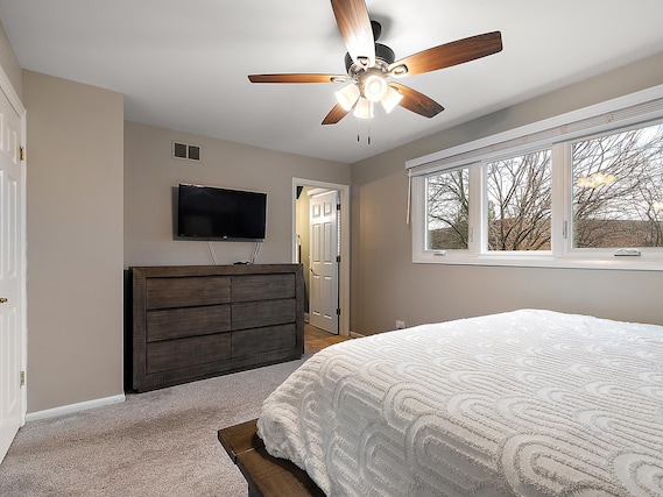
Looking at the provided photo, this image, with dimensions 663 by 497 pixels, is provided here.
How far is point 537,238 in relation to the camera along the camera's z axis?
2.69 meters

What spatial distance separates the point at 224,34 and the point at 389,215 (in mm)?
2548

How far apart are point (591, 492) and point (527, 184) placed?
2.74 meters

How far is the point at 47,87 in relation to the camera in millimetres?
2349

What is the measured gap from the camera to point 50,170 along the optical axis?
7.68 ft

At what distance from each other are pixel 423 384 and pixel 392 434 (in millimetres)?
153

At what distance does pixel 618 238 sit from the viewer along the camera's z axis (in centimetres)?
224

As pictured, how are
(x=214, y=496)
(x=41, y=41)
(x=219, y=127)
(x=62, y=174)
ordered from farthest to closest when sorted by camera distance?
(x=219, y=127) > (x=62, y=174) > (x=41, y=41) > (x=214, y=496)

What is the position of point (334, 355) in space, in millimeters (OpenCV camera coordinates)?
(13, 377, 1189)

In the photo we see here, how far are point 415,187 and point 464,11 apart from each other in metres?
2.04

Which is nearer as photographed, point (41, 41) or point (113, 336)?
point (41, 41)

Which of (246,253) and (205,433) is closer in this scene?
(205,433)

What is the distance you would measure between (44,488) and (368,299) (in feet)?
10.6

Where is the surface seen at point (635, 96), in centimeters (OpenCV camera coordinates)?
(188, -94, 206)

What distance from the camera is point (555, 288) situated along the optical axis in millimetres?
2470

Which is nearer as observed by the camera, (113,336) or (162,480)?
(162,480)

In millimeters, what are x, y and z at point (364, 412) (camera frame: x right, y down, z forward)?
(90, 450, 927)

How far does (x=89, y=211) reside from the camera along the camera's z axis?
8.03 feet

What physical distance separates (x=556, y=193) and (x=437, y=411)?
7.87 ft

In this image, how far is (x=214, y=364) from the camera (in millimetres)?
3064

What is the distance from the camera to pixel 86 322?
2.46 meters

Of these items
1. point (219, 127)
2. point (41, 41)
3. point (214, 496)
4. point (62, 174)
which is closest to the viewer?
point (214, 496)

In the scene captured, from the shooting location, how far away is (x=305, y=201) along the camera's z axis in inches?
217
